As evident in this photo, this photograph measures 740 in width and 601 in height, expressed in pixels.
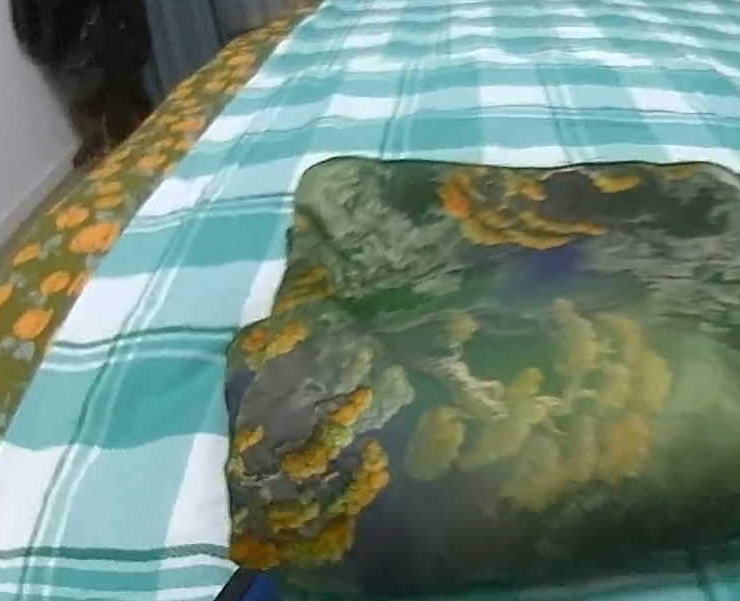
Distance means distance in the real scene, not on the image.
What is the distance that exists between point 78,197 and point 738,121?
747 millimetres

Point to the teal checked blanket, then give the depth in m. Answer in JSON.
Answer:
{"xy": [518, 46], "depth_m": 0.862}

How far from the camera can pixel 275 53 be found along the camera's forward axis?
3.252ft

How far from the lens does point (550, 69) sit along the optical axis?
0.759 metres

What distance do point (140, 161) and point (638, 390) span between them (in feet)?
2.145

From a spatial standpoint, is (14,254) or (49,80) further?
(49,80)

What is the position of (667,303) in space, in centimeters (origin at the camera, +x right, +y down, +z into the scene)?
(12.6, -0.1, 24.4)

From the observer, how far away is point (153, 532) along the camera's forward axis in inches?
11.61

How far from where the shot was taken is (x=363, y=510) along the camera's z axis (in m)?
0.224

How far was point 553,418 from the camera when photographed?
0.217m

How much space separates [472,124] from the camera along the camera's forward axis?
63.0cm

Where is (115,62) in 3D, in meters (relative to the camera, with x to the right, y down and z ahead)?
(-1.035, -0.953, 2.176)

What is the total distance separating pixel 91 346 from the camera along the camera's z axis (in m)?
0.433

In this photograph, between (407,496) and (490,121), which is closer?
(407,496)

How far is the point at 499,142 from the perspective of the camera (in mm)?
585

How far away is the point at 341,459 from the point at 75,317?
0.337 meters

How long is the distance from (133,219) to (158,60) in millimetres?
2044

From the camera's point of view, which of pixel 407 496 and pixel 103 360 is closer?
pixel 407 496
